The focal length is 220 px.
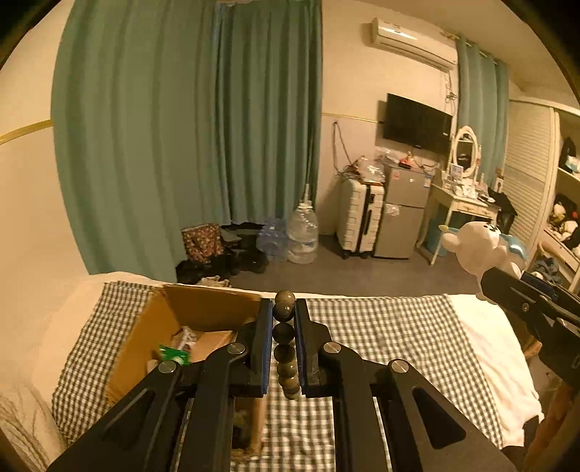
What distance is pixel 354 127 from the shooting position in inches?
63.43

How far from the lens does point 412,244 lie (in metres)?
1.691

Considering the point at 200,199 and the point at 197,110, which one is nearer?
the point at 197,110

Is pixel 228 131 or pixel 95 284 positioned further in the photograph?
pixel 228 131

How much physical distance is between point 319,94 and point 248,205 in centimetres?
122.5

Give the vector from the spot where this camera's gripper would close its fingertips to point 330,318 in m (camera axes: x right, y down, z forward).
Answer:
(0.119, 0.133, 0.378)

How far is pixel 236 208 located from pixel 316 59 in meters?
1.591

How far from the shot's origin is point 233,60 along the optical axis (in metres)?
1.386

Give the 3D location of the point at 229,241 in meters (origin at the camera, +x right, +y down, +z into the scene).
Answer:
(-0.428, -0.063, 1.835)

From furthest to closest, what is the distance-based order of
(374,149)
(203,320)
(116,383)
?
(374,149) → (203,320) → (116,383)

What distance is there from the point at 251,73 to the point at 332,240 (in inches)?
66.32

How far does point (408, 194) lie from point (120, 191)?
1.829m

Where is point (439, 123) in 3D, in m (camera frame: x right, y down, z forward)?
(1.411, -1.110, 1.369)

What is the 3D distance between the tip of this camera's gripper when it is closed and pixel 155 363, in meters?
0.333

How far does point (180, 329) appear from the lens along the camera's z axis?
1.483ft

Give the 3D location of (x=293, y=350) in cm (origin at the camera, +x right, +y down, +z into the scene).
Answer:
(0.7, 5.3, 10.9)

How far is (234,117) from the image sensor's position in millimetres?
1675

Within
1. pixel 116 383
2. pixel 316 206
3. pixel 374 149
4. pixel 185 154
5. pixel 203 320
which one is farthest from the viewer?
pixel 316 206

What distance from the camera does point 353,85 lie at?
56.08 inches

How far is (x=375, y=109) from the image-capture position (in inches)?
59.02

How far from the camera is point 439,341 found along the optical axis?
0.421m

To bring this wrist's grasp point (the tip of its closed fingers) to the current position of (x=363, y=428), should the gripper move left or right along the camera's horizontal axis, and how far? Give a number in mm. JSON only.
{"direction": "right", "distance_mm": 22}

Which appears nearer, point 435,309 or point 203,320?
point 203,320

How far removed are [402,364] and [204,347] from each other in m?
0.389

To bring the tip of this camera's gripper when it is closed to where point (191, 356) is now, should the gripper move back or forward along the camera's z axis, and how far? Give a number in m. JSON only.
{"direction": "forward", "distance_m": 0.221}

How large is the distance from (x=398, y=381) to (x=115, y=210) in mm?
1030

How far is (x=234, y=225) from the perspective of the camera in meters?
2.228
